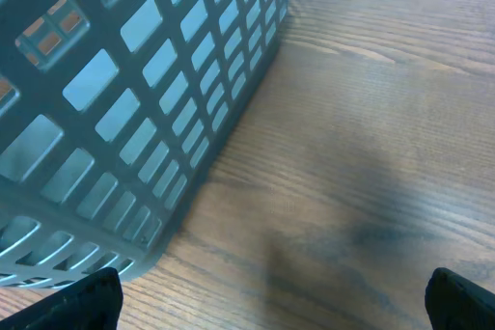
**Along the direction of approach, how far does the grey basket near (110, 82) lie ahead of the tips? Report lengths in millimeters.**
68 millimeters.

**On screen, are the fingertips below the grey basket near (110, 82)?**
Yes.

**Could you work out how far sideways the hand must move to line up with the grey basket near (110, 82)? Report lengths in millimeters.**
70 millimeters left.

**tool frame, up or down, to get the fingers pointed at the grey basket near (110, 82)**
Up.

